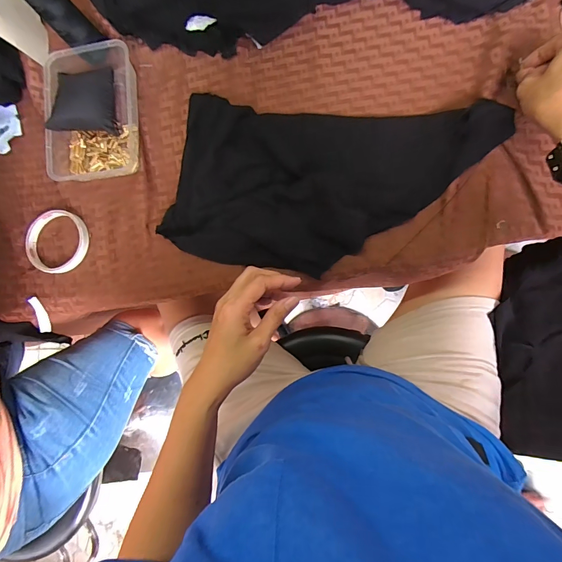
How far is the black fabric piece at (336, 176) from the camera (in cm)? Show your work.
Endpoints: (185, 128), (513, 135)
Actual size ≈ 40.9 cm
Size in pixels = √((513 - 185)² + (135 - 128)²) = 328 px
Focal length ≈ 340 px
Depth = focal length × actual size / size in pixels = 340 × 40.9 / 328 = 42.4 cm
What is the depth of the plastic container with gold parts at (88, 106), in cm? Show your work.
Endpoints: (90, 44), (90, 180)
Actual size ≈ 18.3 cm
Size in pixels = 180 - 44 = 136 px
Depth = focal length × actual size / size in pixels = 340 × 18.3 / 136 = 45.8 cm
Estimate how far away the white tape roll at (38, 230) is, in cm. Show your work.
Endpoints: (24, 241), (90, 241)
Actual size ≈ 8.7 cm
Size in pixels = 90 - 24 = 66 px
Depth = focal length × actual size / size in pixels = 340 × 8.7 / 66 = 44.8 cm
